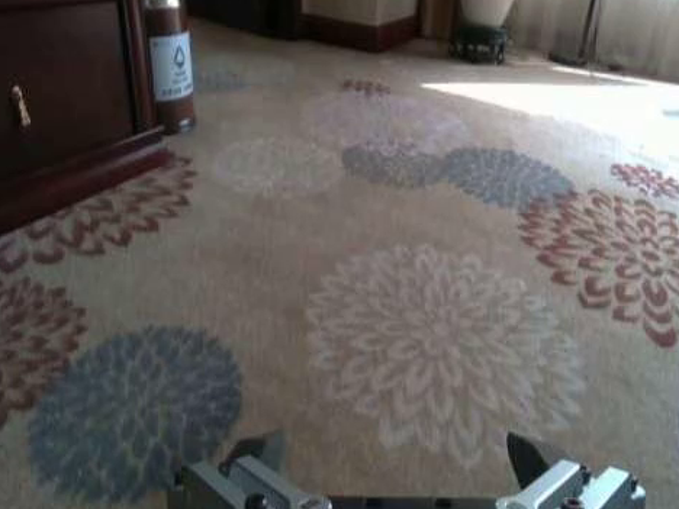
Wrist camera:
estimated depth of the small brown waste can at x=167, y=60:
126 cm
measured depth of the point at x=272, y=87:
176 cm
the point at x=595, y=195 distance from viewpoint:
120 cm
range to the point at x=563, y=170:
132 cm
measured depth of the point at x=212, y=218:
99 cm
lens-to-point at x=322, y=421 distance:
59 cm
